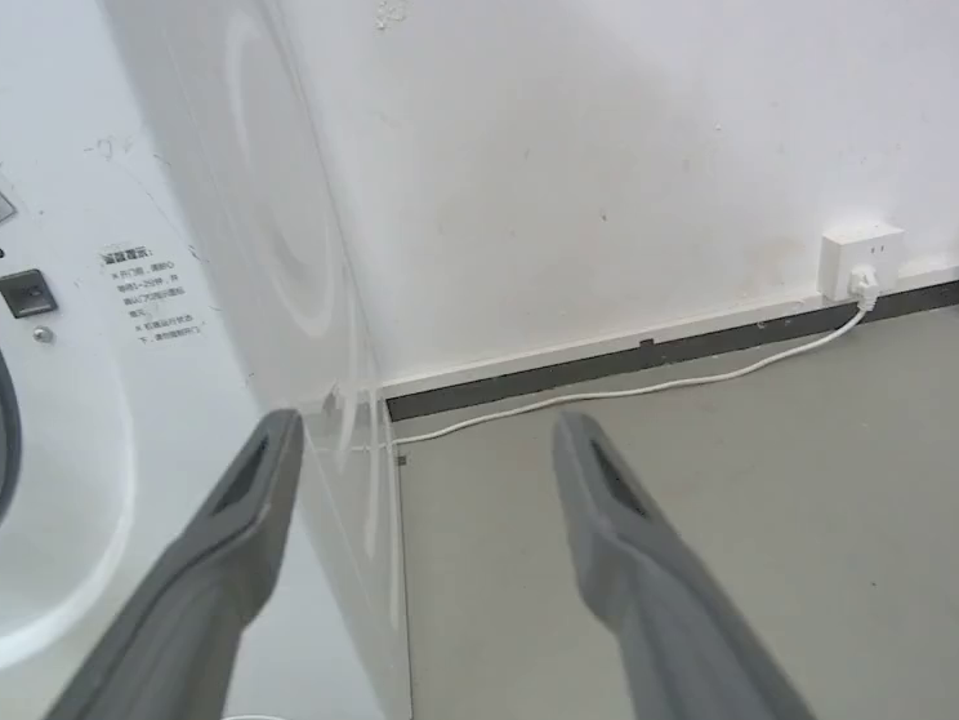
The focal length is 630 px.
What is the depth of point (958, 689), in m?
0.497
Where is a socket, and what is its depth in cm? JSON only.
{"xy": [860, 256], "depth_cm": 83.9}
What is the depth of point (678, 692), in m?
0.068
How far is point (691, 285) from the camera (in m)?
0.879
